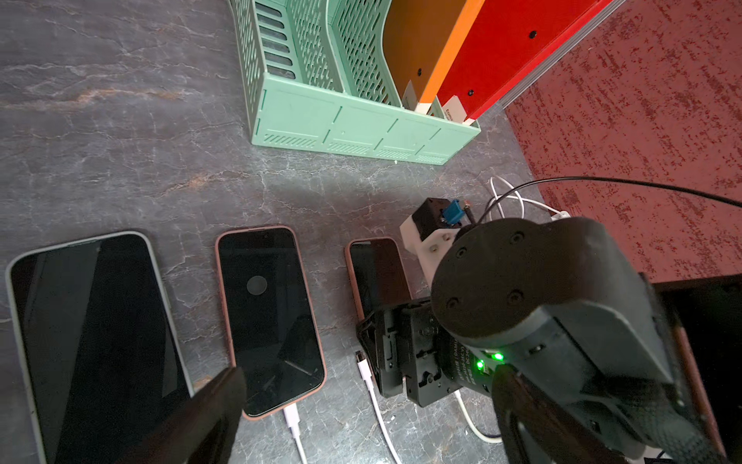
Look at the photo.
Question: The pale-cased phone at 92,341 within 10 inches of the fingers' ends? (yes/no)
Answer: Yes.

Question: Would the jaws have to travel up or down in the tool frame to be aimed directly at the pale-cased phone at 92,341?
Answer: Down.

